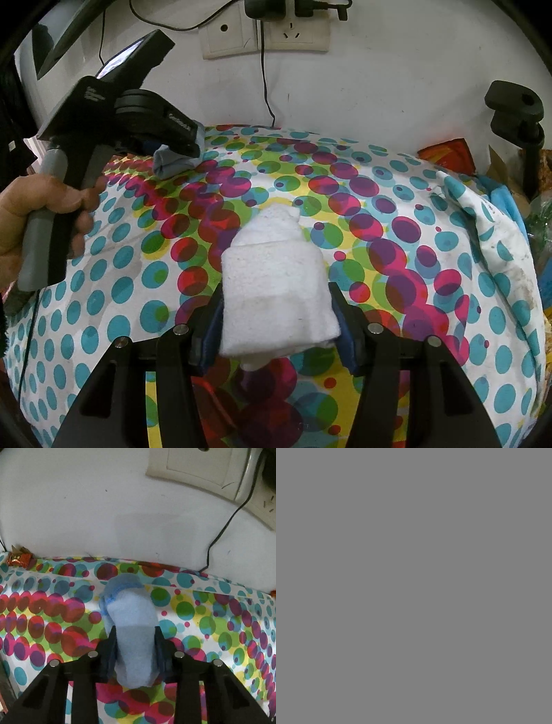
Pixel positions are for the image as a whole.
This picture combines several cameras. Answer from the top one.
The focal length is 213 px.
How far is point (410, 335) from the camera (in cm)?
10.1
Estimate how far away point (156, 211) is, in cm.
18.5
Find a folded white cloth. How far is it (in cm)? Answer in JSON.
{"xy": [274, 279], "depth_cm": 9.2}
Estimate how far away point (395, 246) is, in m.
0.143
